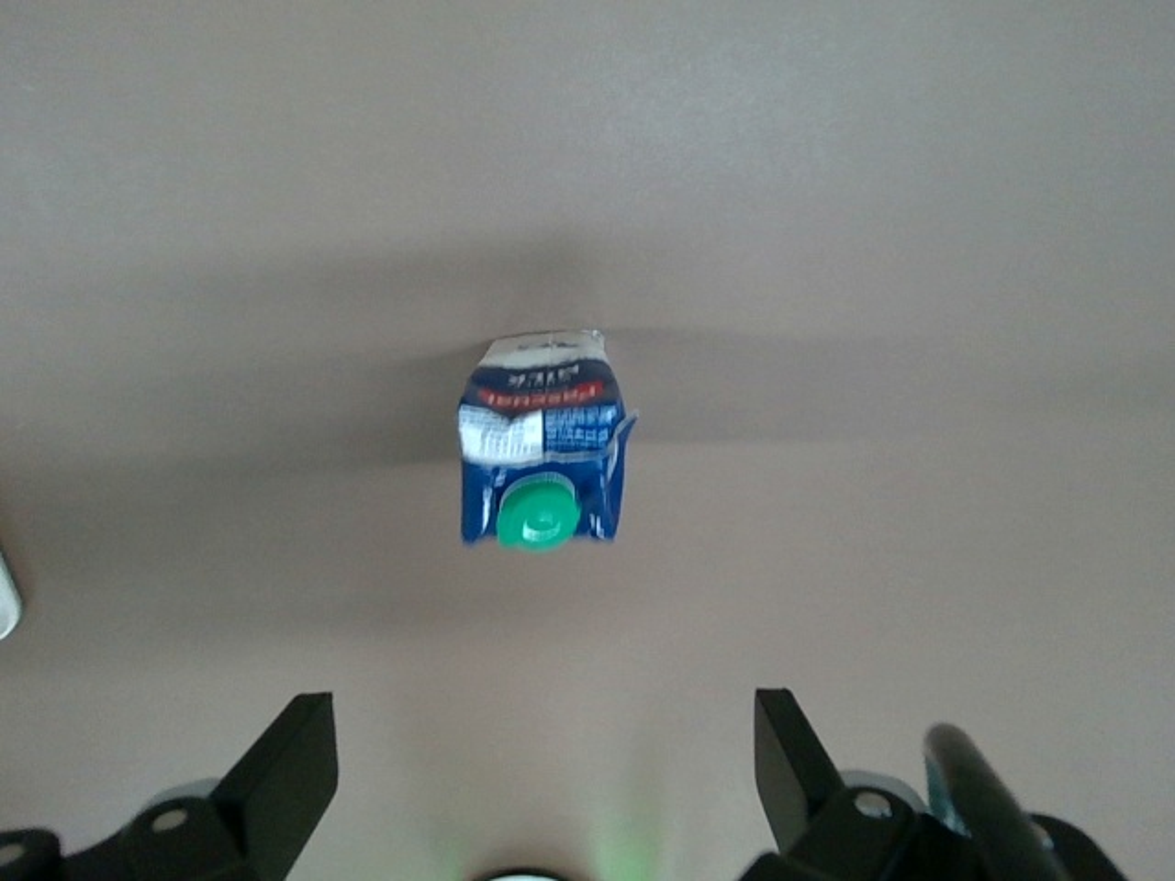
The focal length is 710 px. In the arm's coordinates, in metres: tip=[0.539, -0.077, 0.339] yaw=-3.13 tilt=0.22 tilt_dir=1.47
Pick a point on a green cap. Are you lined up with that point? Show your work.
Green cap: at (540, 505)
Spot straight below the gripper: (570, 474)
Gap right in the image ≈ -0.012 m
Gap up in the image ≈ -0.011 m
Image right, in the arm's axes = (cos(yaw), sin(yaw)) = (cos(-3.13), sin(-3.13)) = (-1.000, -0.012)
Image up, in the arm's axes = (-sin(yaw), cos(yaw)) = (0.012, -1.000)
Move = gap right × image right + gap up × image up = -0.012 × (-1.000, -0.012) + (-0.011) × (0.012, -1.000) = (0.012, 0.011) m
New position = tip + move = (0.539, -0.077) + (0.012, 0.011) = (0.551, -0.066) m
Length of the move = √(0.012² + 0.011²) = 0.016 m
Lined up (within 0.02 m)? 0.016 < 0.02, so yes
